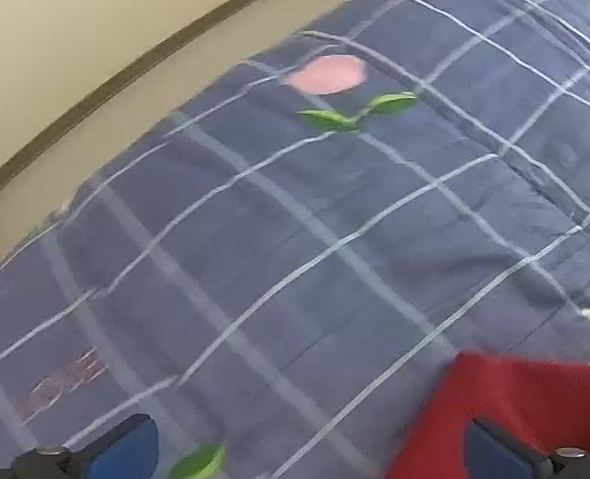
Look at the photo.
From the lens, pixel (179,12) is about 1131 mm away.
From the lens, pixel (469,100) is about 335 mm away.
From the lens, pixel (226,139) is about 332 mm away.
From the lens, pixel (365,467) is about 235 mm away.
From the lens, pixel (203,450) is about 245 mm away.
From the lens, pixel (566,316) is about 261 mm away.
Taking depth into account, pixel (203,450) and pixel (566,316) are 200 mm apart.
